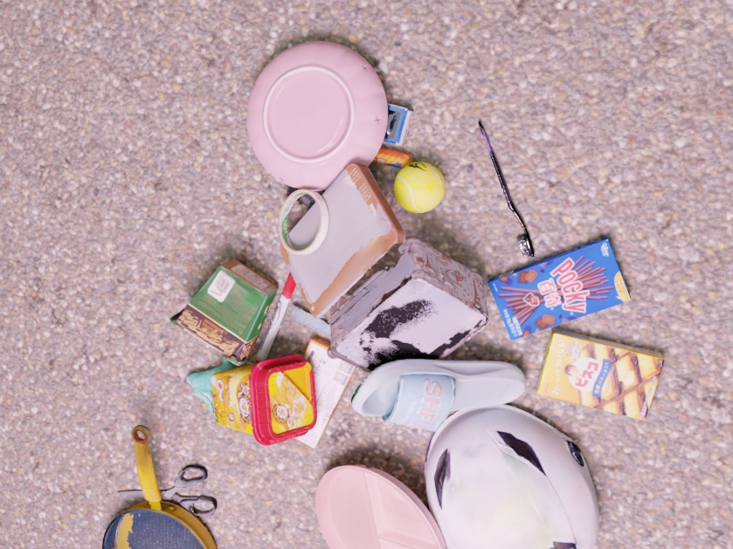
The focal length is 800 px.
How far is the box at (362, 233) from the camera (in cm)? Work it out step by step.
Edges: (287, 197), (450, 353)
Physical size: about 29.0 cm
Apparent size = sqrt((450 - 287)^2 + (353 - 197)^2) = 226 px
Distance from the camera = focal length * physical size / apparent size = 800 * 29.0 / 226 = 102.7 cm
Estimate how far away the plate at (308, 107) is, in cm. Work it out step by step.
Edges: (317, 40), (317, 191)
Physical size: about 19.4 cm
Apparent size = 191 - 40 = 151 px
Distance from the camera = focal length * physical size / apparent size = 800 * 19.4 / 151 = 102.8 cm
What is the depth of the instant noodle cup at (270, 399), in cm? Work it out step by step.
Edges: (213, 399), (315, 399)
Physical size: about 14.4 cm
Apparent size = 315 - 213 = 102 px
Distance from the camera = focal length * physical size / apparent size = 800 * 14.4 / 102 = 112.9 cm
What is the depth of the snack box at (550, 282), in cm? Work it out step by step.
Edges: (498, 309), (619, 267)
Physical size: about 16.6 cm
Apparent size = sqrt((619 - 498)^2 + (309 - 267)^2) = 128 px
Distance from the camera = focal length * physical size / apparent size = 800 * 16.6 / 128 = 103.8 cm
